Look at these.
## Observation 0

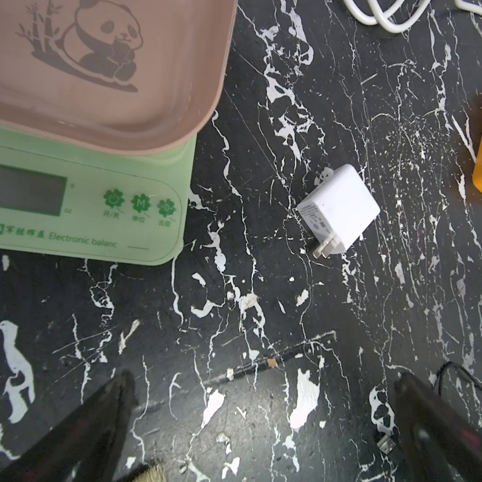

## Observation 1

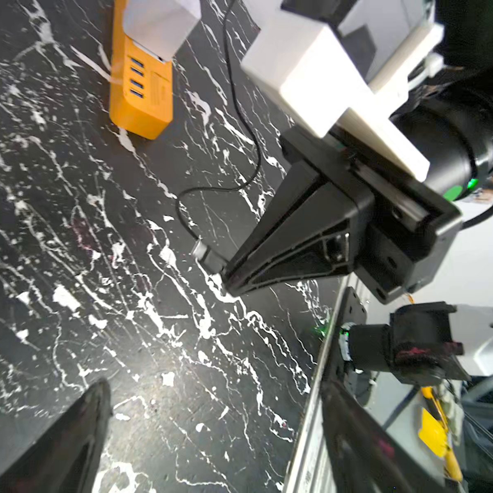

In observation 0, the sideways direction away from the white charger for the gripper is left.
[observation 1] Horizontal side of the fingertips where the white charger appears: left
